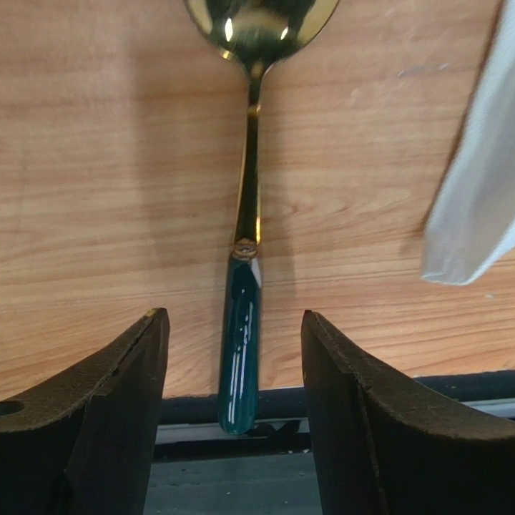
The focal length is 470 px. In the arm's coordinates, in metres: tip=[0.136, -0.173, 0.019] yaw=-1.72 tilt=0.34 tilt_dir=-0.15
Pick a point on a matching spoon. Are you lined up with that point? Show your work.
Matching spoon: at (246, 215)
Spot straight below the gripper: (234, 313)
Offset right in the image ≈ 0.003 m
Offset up in the image ≈ 0.032 m
Image right, in the arm's axes = (cos(yaw), sin(yaw)) = (cos(-1.72), sin(-1.72)) = (-0.149, -0.989)
Image up, in the arm's axes = (-sin(yaw), cos(yaw)) = (0.989, -0.149)
Move = offset right × image right + offset up × image up = 0.003 × (-0.149, -0.989) + 0.032 × (0.989, -0.149) = (0.031, -0.008) m
New position = tip + move = (0.136, -0.173) + (0.031, -0.008) = (0.167, -0.181) m
Distance to move = √(0.031² + (-0.008)²) = 0.032 m
Lined up (within 0.02 m)? 0.032 ≥ 0.02, so no
